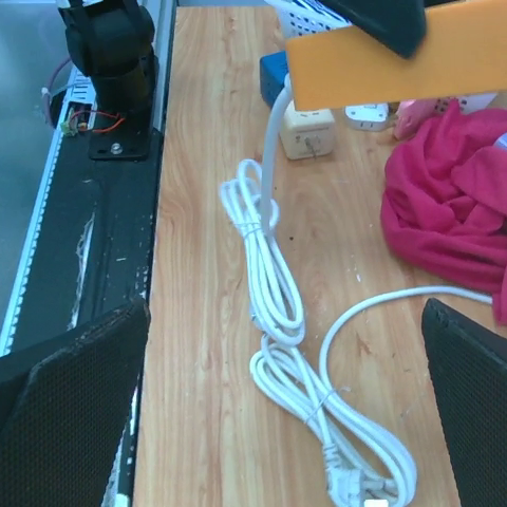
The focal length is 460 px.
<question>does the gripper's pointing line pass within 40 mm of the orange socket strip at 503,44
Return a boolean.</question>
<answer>false</answer>
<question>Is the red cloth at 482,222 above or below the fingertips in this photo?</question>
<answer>above</answer>
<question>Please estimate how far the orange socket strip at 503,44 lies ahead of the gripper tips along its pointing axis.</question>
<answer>roughly 7.1 cm</answer>
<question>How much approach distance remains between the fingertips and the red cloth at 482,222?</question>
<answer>roughly 24.4 cm</answer>
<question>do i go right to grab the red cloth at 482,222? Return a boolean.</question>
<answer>true</answer>
